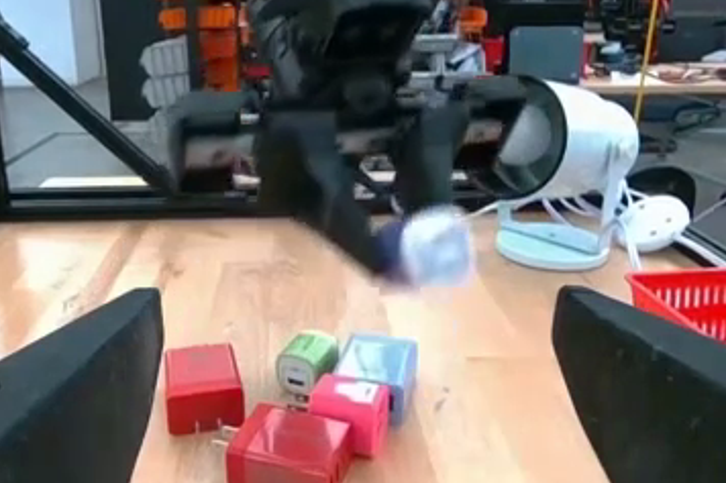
With x increasing to the right across the image, is the x-coordinate of the blue block at (x=378, y=359) greater than that of the red plug block at (x=200, y=378)?
Answer:
yes
If you kept only the pixel columns with index above width / 2, would the red plug block at (x=200, y=378) still be visible?
Answer:
no
